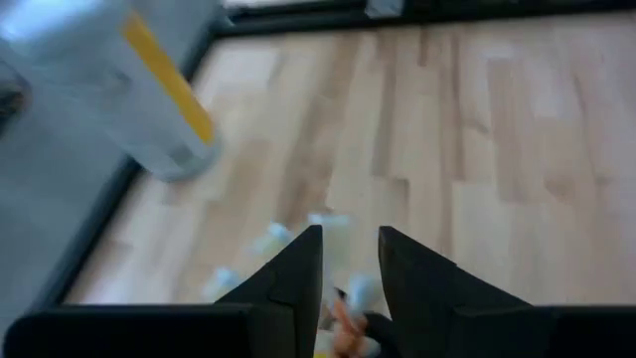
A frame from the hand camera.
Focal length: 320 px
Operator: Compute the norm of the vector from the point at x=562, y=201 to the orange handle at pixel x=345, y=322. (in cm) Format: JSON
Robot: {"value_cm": 23.5}
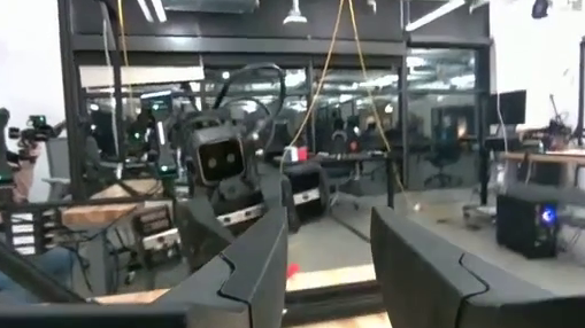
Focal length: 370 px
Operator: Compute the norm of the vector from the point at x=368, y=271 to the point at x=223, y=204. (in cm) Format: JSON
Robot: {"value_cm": 41.6}
